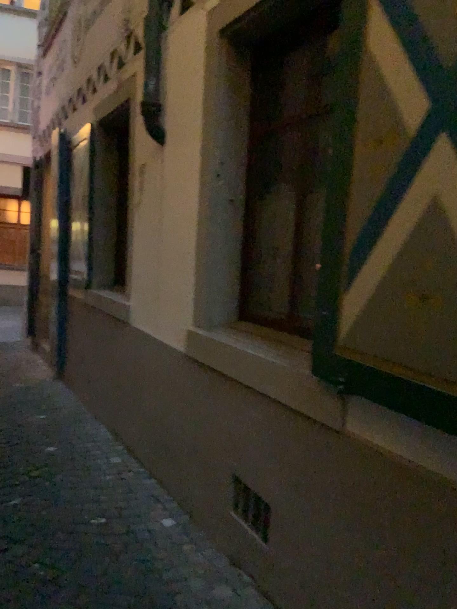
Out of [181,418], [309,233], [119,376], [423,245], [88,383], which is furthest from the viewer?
[88,383]

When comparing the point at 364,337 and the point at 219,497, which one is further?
the point at 219,497

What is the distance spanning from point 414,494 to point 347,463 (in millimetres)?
273

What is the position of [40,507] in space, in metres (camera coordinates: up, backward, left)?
(-1.13, -2.75, 1.02)

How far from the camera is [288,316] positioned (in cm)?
245

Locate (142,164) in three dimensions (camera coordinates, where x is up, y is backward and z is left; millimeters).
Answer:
(953, -3605, 604)

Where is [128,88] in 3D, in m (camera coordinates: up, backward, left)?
(1.56, -3.76, 0.74)

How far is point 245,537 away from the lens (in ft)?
7.32

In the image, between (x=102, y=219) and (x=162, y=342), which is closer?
(x=162, y=342)

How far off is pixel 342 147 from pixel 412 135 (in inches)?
11.6

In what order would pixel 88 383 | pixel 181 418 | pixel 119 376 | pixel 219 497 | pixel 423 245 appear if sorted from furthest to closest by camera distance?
pixel 88 383, pixel 119 376, pixel 181 418, pixel 219 497, pixel 423 245

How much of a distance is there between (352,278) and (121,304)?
278 cm

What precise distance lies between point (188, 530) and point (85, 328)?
8.01ft

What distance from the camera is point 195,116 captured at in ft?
9.19

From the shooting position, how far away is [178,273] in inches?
117

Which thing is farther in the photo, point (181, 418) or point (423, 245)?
point (181, 418)

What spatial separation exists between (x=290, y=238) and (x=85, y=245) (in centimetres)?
285

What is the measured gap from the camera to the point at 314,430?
183 centimetres

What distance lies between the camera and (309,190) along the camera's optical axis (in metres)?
2.46

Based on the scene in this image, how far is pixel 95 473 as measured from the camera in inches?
124

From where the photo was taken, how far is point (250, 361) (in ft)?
7.29

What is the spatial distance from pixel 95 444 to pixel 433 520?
2747 millimetres

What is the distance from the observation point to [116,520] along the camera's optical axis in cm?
261
